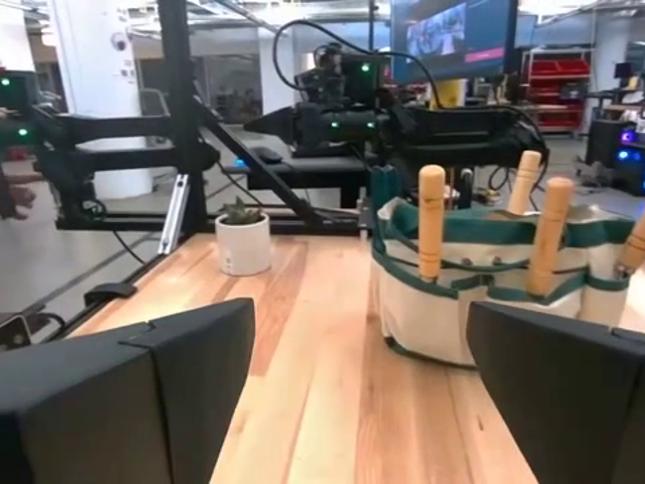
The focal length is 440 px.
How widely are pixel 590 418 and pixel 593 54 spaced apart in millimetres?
5670

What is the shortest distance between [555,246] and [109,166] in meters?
0.747

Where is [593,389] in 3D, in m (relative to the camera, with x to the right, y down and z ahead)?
(0.044, 0.024, 0.070)

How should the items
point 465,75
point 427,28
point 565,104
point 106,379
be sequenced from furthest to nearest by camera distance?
point 565,104, point 427,28, point 465,75, point 106,379

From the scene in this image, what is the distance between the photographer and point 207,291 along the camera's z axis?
0.567 m

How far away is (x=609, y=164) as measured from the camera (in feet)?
15.283

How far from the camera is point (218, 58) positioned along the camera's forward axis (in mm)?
5005

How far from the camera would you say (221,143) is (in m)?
0.803

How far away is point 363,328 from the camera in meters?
0.472

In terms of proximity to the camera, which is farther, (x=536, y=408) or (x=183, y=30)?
(x=183, y=30)

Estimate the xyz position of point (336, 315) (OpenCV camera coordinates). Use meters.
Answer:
(0.016, 0.084, 0.502)

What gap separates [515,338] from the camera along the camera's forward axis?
89 millimetres

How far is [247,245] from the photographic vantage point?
0.601 meters

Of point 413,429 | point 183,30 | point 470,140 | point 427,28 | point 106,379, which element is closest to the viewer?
point 106,379

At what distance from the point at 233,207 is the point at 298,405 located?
1.128ft

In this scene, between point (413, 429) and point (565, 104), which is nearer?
point (413, 429)

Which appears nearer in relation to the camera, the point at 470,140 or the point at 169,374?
the point at 169,374

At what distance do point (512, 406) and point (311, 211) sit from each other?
2.245ft

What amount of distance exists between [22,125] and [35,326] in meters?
0.441

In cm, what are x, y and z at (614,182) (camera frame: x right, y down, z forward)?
(311.2, -63.7, 462.4)

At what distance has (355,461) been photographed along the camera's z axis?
30.3 centimetres

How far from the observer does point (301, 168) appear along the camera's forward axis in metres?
1.070

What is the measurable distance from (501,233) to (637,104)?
5.363 meters
